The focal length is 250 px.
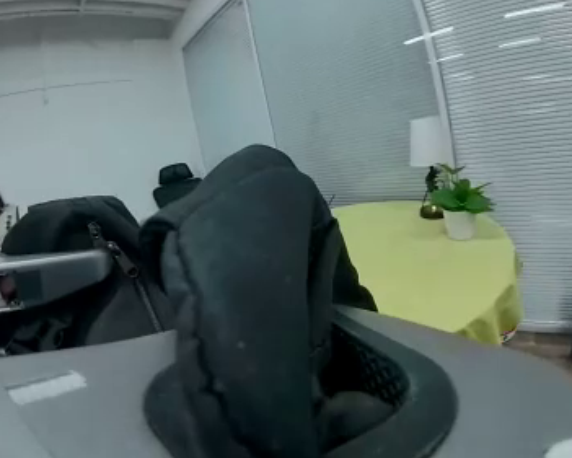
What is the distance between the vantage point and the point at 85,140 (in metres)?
1.859

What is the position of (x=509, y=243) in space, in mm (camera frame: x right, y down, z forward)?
(615, 72, 542)

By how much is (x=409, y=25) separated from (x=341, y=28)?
379 millimetres

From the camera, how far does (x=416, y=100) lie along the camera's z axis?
36.69 inches

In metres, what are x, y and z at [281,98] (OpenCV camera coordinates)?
(-0.044, -0.848, 1.462)

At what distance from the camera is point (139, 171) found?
2208 mm

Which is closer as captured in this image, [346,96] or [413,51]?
[413,51]

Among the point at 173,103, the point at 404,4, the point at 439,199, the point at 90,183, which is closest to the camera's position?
the point at 439,199

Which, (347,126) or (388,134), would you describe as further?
(347,126)

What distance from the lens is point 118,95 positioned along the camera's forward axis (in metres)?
1.946

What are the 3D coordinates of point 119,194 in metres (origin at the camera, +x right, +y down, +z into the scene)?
(-1.594, -0.266, 2.138)

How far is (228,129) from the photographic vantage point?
1.949m

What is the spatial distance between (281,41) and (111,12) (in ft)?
5.667

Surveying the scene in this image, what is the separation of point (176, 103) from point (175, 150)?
1.667 feet

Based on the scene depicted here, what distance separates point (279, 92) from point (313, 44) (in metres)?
0.393

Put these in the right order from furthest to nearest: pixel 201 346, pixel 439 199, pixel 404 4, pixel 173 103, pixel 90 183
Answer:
pixel 173 103 → pixel 90 183 → pixel 404 4 → pixel 439 199 → pixel 201 346

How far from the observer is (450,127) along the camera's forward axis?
0.880m

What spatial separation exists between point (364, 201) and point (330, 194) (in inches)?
9.20

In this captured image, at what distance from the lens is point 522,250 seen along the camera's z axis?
2.818 feet

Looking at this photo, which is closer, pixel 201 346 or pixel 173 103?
pixel 201 346

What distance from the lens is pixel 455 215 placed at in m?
0.622

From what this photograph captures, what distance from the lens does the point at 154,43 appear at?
6.636 feet

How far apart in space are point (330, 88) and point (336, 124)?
0.210 meters
